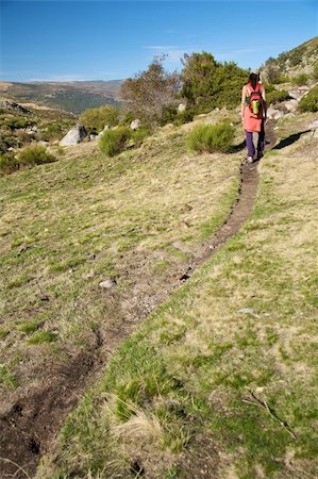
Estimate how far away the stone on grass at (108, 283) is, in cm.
717.2
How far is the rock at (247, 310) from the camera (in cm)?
523.8
